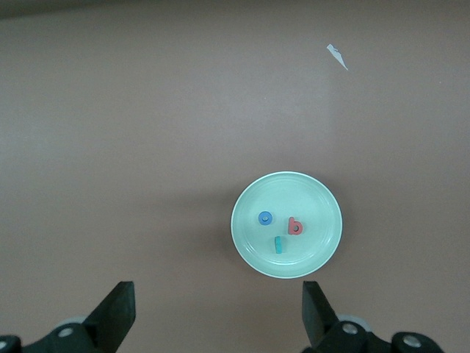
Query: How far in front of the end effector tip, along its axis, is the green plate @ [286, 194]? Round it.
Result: around 36 cm
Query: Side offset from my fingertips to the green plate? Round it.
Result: right: 10 cm
